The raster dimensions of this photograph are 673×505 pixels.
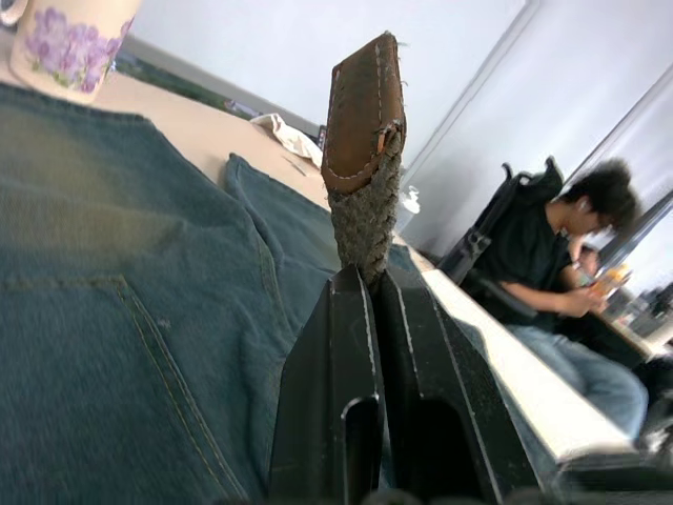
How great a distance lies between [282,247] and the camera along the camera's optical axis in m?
0.35

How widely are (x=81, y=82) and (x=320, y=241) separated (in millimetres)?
244

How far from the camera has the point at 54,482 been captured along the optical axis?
0.13 m

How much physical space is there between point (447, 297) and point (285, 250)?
0.31 m

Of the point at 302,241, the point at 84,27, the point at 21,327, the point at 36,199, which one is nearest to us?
the point at 21,327

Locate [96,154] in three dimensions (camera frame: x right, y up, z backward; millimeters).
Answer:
(-173, 70, -295)

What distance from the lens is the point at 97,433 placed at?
0.15 m

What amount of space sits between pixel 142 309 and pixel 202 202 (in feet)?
0.41

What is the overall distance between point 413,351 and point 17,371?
16.0cm

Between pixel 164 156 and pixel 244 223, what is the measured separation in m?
0.09

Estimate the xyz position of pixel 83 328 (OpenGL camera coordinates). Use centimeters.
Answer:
(-11.2, -3.4, -18.3)

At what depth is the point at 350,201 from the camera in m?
0.09

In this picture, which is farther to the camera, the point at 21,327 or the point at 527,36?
the point at 527,36

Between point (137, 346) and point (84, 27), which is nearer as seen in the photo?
point (137, 346)

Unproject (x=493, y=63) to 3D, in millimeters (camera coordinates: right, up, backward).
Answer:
(463, 556, -1215)

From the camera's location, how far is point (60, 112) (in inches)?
12.08

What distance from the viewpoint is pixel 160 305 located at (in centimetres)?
22.1

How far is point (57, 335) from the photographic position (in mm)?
173

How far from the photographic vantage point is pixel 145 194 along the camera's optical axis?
292mm

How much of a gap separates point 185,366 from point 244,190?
229 millimetres

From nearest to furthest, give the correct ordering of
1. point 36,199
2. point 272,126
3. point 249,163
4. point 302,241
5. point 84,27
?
1. point 36,199
2. point 84,27
3. point 302,241
4. point 249,163
5. point 272,126

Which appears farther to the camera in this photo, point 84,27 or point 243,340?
point 84,27

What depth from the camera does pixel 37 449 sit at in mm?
138
